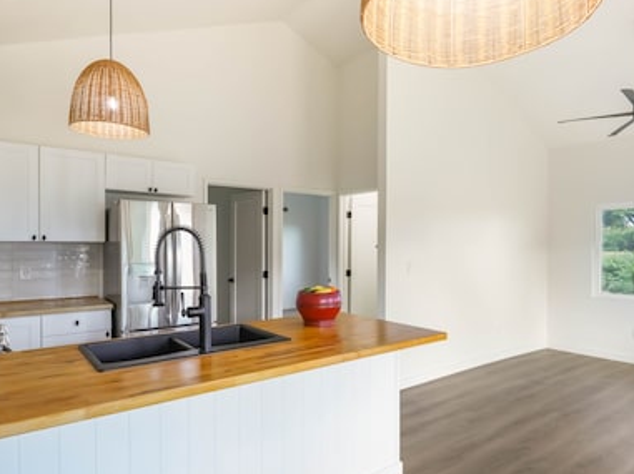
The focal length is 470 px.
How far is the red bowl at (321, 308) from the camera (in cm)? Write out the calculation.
Edge pixels: (296, 306), (341, 306)
Real size: about 24.9 cm
Size in pixels = 341 - 296 = 45 px
Distance = focal length * real size / size in pixels = 470 * 24.9 / 45 = 260.1 cm
